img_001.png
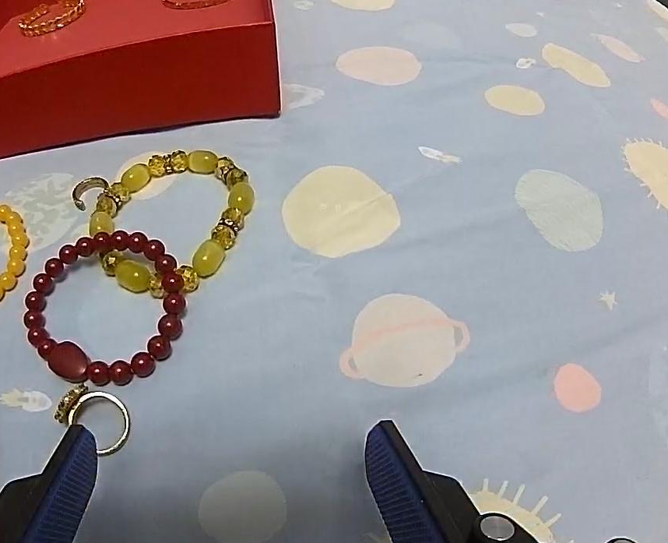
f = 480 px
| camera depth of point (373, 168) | 8.2 in |
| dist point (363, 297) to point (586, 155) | 6.2 in |
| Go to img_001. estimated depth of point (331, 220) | 7.5 in |
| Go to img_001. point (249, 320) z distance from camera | 6.3 in |
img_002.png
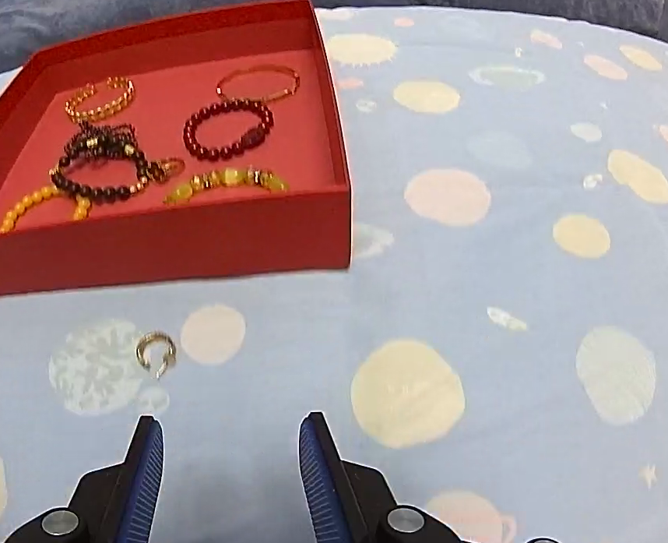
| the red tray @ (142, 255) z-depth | 8.2 in |
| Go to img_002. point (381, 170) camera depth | 10.8 in |
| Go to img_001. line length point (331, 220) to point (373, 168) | 1.4 in |
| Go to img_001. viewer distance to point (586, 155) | 8.9 in |
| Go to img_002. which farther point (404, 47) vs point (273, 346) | Point (404, 47) |
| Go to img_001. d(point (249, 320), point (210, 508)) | 2.5 in |
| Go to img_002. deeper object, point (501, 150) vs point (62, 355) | Point (501, 150) |
